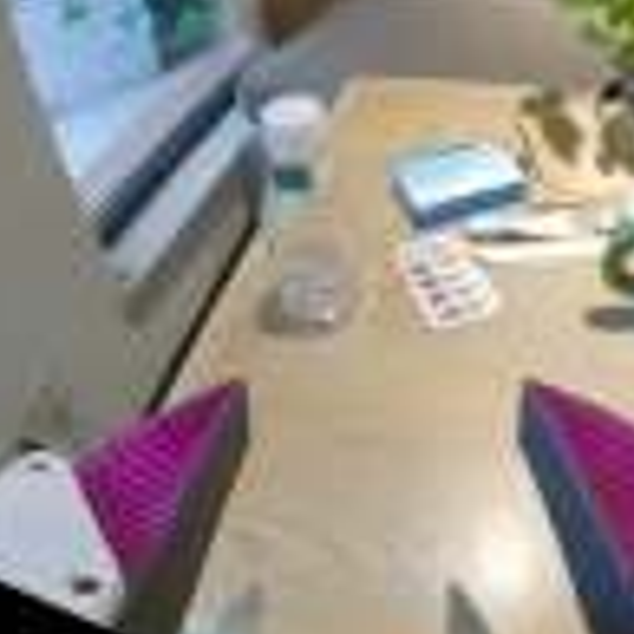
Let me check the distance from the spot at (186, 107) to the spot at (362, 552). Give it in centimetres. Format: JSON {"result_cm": 128.2}
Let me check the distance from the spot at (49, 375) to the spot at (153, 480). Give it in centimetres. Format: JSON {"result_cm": 88.1}
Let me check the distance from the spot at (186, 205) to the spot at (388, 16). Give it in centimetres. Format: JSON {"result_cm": 64.3}
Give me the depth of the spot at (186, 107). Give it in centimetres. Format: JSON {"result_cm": 135.4}
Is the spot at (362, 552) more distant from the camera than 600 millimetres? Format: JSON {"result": false}
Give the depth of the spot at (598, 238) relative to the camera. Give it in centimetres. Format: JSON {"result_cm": 43.2}
